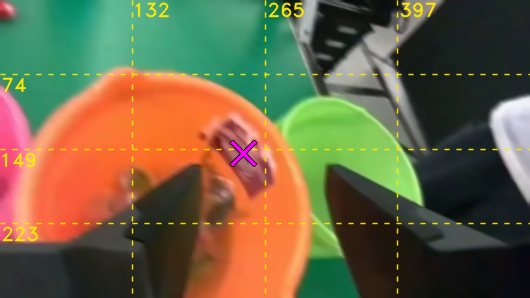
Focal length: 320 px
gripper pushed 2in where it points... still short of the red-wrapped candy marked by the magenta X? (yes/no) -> Yes
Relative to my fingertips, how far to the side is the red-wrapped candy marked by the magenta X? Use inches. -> 0.3in to the left
